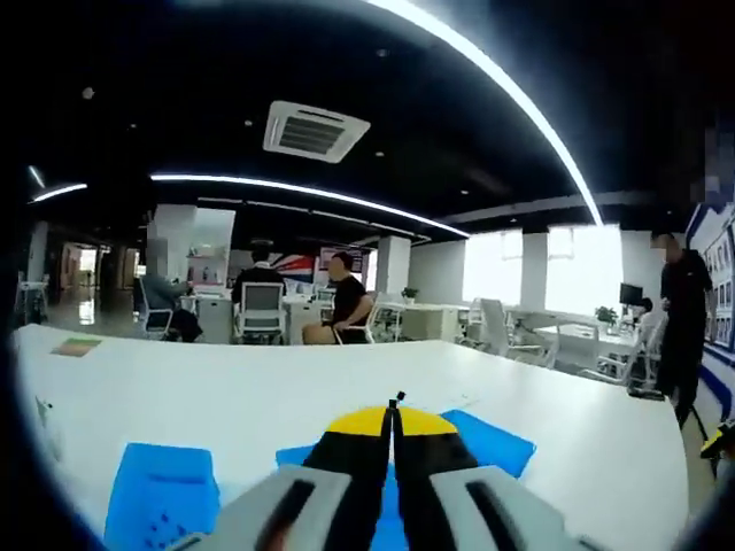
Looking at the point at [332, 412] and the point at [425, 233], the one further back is the point at [425, 233].
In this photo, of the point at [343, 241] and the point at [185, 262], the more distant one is the point at [343, 241].
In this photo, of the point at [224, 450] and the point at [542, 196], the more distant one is the point at [542, 196].
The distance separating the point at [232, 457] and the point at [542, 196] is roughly 13.9 feet.
